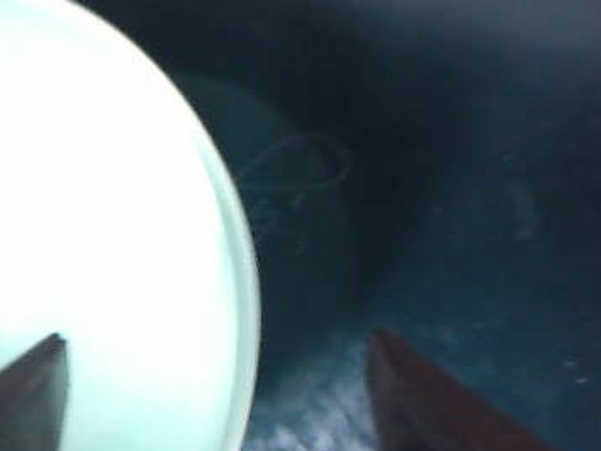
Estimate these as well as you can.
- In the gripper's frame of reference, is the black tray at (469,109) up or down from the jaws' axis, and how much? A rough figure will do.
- Go 3 cm up.
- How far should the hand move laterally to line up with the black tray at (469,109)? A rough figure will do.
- For the black tray at (469,109): 5 cm right.
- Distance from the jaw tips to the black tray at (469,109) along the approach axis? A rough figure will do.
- Approx. 5 cm.
